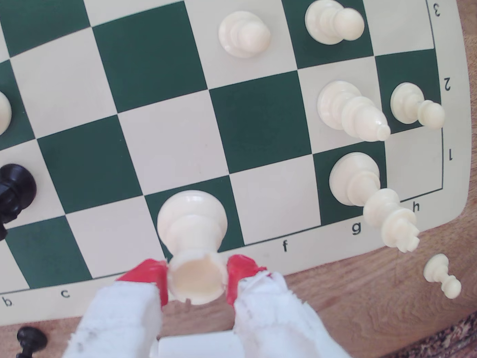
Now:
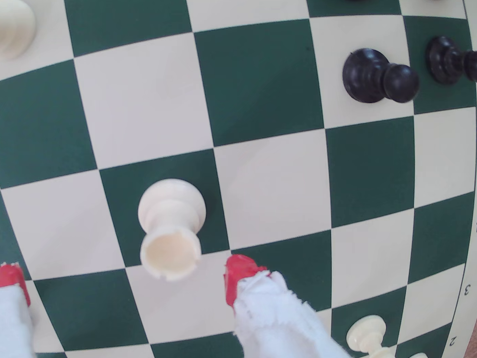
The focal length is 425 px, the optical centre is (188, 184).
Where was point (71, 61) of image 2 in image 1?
out of view
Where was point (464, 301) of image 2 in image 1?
[437, 25]
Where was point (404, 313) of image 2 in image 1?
[365, 11]
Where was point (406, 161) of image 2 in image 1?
out of view
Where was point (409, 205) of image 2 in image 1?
out of view
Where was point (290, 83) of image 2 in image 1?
out of view
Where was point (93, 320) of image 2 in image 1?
[38, 11]
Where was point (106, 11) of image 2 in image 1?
out of view
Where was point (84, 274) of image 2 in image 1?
out of view
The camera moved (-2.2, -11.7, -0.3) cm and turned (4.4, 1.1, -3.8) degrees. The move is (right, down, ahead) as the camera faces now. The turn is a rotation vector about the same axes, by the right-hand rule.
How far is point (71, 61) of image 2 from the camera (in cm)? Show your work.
In image 1: out of view, so can't triangulate
Depth by eye: about 12.3 cm
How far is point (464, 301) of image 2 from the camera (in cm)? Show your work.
In image 1: (437, 25)
Lens distortion: too large to triangulate
Depth by eye: about 16.3 cm
